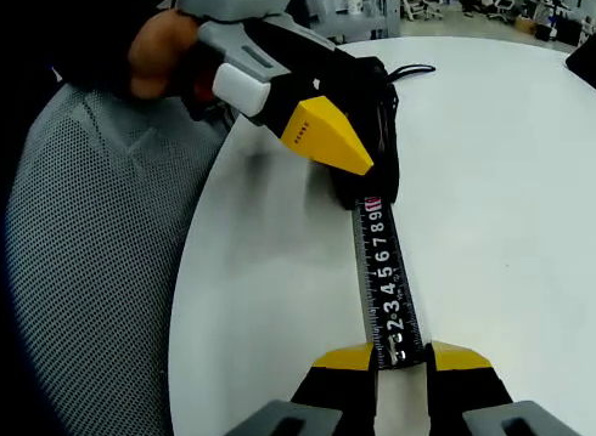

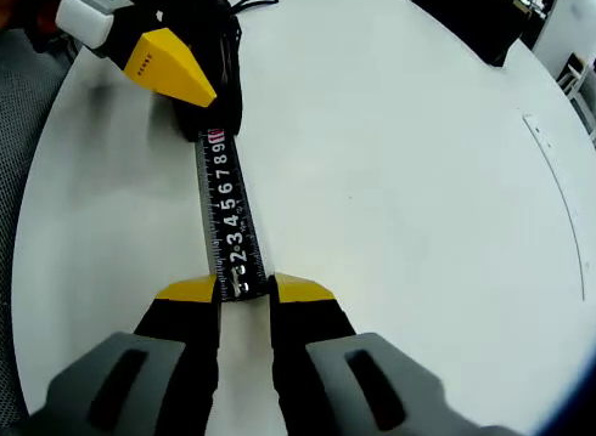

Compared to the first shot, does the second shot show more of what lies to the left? No
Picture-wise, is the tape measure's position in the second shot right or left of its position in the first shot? Left
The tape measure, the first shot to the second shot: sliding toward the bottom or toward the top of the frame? Toward the top
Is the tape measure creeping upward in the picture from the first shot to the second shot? Yes
